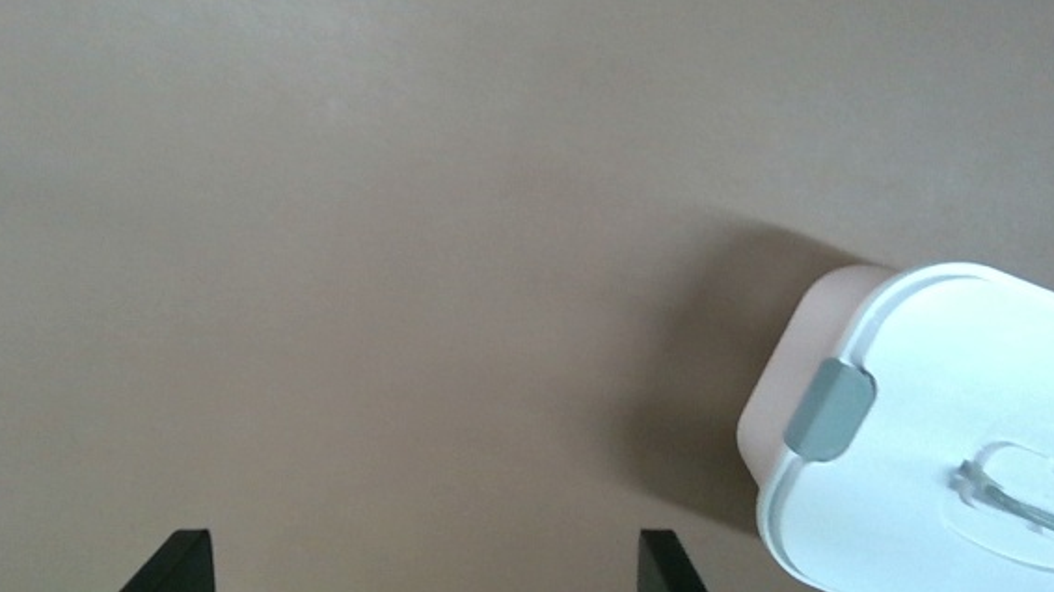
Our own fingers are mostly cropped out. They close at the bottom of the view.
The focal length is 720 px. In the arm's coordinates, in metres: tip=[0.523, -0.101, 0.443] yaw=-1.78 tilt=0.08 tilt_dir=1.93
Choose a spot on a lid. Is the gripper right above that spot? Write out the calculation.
Lid: pixel (911, 501)
Going straight down, the gripper lands at: (499, 305)
Gap right in the image ≈ 0.264 m
Gap up in the image ≈ -0.106 m
Image right, in the arm's axes = (cos(yaw), sin(yaw)) = (cos(-1.78), sin(-1.78)) = (-0.208, -0.978)
Image up, in the arm's axes = (-sin(yaw), cos(yaw)) = (0.978, -0.208)
Move = gap right · image right + gap up · image up = 0.264 · (-0.208, -0.978) + (-0.106) · (0.978, -0.208) = (-0.159, -0.236) m
New position = tip + move = (0.523, -0.101) + (-0.159, -0.236) = (0.364, -0.337) m
Length of the move = √((-0.159)² + (-0.236)²) = 0.285 m
Lined up (within 0.02 m)? 0.285 ≥ 0.02, so no
